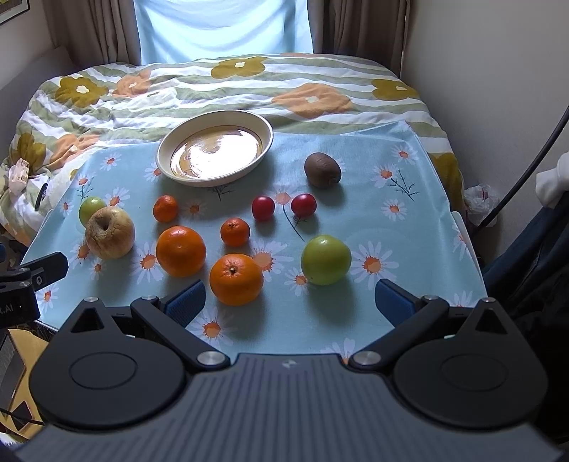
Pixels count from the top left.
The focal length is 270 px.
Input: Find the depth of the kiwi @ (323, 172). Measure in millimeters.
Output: 366 millimeters
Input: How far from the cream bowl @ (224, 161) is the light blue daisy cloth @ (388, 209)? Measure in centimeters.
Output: 26.6 centimeters
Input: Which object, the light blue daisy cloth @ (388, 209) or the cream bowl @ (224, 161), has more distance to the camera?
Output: The cream bowl
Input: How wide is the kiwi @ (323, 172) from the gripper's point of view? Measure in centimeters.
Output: 4.7 centimeters
